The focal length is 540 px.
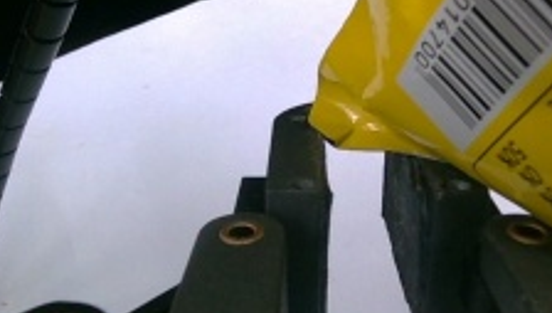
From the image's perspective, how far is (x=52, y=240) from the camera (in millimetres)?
280

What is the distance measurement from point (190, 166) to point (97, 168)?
5.4 cm

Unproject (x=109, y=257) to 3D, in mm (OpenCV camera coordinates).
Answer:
(-80, 49, 268)

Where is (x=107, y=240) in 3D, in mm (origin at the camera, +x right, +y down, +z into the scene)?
(-83, 41, 274)

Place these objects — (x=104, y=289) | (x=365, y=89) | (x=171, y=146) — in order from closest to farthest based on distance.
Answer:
(x=365, y=89) < (x=104, y=289) < (x=171, y=146)

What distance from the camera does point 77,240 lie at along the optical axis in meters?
0.277

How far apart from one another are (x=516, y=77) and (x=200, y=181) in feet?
0.777

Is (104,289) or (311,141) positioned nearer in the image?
(311,141)

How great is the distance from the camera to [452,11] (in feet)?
0.212

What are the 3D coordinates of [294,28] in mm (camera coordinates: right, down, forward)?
(13, -86, 354)

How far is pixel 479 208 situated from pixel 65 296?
9.18 inches

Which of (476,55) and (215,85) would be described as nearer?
(476,55)

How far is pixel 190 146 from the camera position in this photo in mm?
303

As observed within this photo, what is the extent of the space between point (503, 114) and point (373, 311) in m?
0.177

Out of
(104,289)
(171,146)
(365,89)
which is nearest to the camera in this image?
(365,89)

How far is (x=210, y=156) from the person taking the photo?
0.975ft

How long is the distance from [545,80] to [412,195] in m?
0.035

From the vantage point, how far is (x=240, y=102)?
31.8cm

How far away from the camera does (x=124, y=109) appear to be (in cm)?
32.9

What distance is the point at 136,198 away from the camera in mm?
287

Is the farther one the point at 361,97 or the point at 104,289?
the point at 104,289

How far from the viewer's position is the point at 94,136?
1.045 feet
